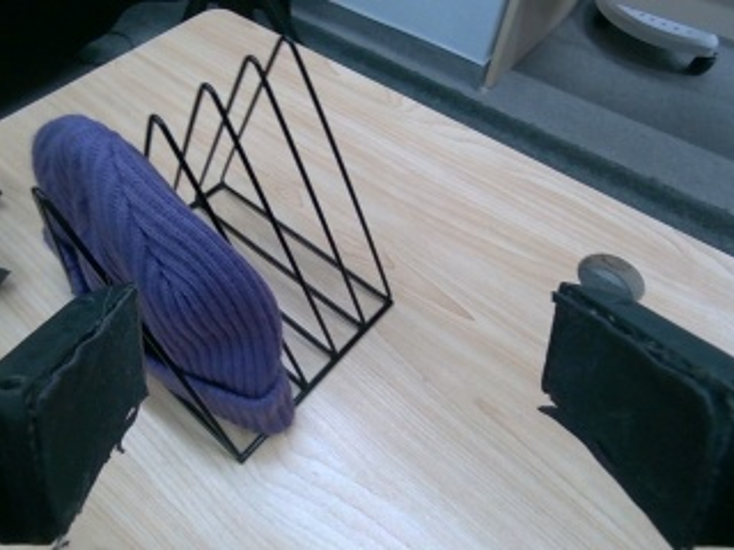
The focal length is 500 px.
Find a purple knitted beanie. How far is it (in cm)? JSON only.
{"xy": [209, 310], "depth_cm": 23.0}
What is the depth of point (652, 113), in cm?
138.2
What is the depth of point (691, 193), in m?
1.210
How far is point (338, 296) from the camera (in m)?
0.380
